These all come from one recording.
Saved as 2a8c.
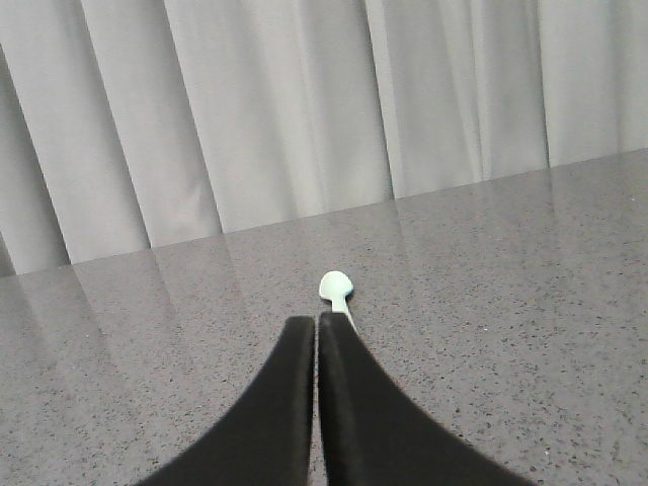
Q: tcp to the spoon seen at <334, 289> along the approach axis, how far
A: 31.7 centimetres.
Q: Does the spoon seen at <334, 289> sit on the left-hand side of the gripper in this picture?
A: No.
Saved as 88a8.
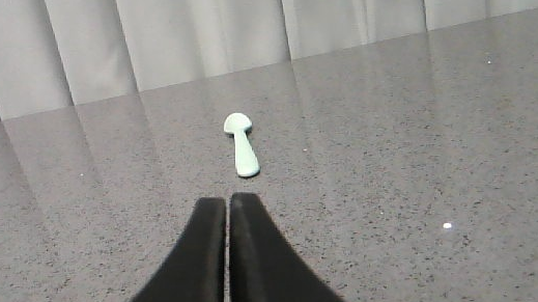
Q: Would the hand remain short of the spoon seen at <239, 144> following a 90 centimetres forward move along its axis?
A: No.
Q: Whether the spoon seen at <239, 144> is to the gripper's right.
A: Yes.
